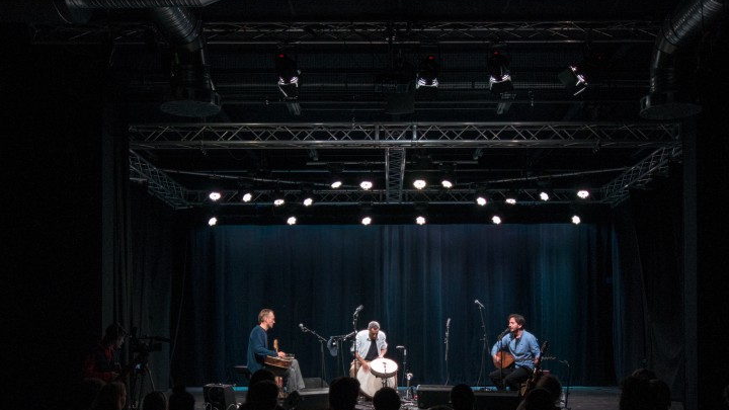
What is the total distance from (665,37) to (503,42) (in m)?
1.54

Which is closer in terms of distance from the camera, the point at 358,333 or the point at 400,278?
the point at 358,333

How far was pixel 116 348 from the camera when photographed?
777 cm

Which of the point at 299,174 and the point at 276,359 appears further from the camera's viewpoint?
the point at 299,174

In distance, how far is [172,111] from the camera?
7.28 metres

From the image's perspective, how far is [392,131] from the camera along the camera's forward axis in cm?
1110

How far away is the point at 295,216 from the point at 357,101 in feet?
20.9

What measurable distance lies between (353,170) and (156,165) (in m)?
3.34

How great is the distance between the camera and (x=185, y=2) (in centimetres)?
548

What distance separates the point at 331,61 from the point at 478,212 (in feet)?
23.1

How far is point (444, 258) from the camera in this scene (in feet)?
52.4

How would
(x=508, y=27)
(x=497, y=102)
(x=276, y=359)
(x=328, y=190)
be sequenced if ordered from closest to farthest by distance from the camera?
(x=508, y=27) < (x=497, y=102) < (x=276, y=359) < (x=328, y=190)

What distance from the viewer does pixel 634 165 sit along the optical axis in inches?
498

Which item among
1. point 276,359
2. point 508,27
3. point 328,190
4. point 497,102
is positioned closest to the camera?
point 508,27

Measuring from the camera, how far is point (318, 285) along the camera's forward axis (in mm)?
15980

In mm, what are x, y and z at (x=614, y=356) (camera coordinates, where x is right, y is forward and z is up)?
(4992, 15355, -3038)

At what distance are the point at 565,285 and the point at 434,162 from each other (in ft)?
15.7

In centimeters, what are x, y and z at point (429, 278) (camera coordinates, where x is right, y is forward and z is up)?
(135, 1593, -153)

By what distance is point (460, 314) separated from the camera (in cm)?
1587

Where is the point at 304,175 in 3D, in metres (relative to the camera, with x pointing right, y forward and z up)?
(-1.13, 14.60, 0.55)

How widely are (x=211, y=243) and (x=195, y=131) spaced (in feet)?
18.5

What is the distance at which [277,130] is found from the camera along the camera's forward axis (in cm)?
1071

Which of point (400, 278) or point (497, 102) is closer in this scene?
point (497, 102)
